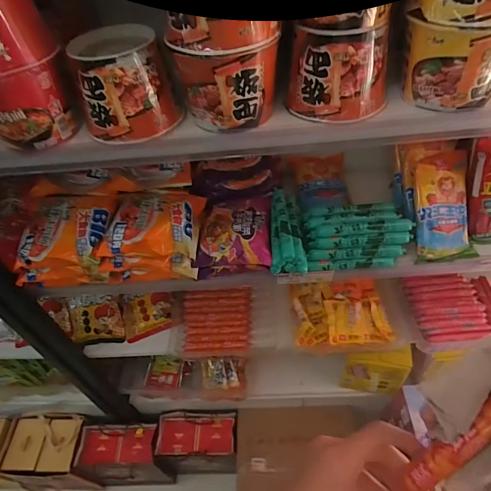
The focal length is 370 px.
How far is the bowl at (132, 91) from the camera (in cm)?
50.4
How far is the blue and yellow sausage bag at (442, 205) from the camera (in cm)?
69.2
